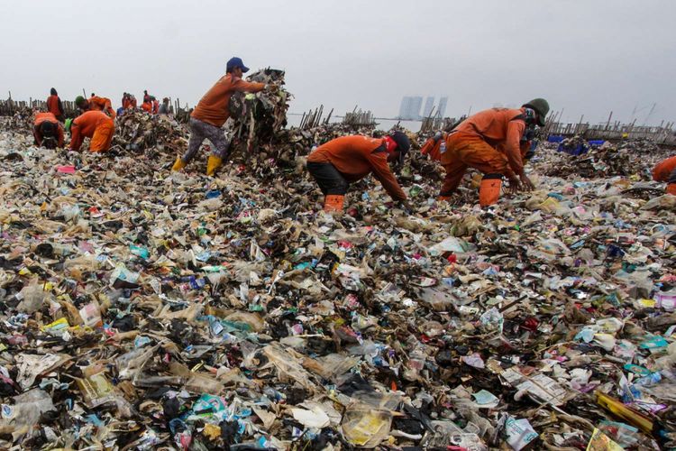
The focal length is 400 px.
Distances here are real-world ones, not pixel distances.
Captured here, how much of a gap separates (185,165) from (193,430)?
5.11m

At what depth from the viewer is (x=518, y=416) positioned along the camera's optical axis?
184 centimetres

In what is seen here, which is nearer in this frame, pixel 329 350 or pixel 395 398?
pixel 395 398

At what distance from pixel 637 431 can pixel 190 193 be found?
4.47 meters

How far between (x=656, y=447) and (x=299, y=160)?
16.2 ft

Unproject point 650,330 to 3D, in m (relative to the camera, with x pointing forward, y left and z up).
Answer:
(2.37, -1.85, -0.62)

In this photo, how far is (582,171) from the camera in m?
6.98

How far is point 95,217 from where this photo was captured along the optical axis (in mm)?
3689

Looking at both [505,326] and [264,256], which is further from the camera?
[264,256]

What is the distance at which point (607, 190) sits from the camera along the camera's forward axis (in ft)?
16.3

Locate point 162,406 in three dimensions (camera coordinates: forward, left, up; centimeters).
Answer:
(157, 69, -71)

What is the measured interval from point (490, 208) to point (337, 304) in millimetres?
2588

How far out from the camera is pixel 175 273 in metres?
2.74

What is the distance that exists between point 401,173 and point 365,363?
14.2 feet

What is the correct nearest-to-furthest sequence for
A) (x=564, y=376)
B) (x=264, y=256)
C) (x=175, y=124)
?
(x=564, y=376) < (x=264, y=256) < (x=175, y=124)

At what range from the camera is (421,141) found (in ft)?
34.3

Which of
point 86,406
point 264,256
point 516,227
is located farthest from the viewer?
point 516,227

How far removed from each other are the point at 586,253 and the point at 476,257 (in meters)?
0.86

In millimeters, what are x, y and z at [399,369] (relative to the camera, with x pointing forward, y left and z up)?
(2072, -320, -746)

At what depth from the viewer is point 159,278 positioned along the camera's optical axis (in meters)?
2.63

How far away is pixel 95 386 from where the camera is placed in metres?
1.63

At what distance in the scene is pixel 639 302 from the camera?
8.57 ft

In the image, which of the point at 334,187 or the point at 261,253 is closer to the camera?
the point at 261,253
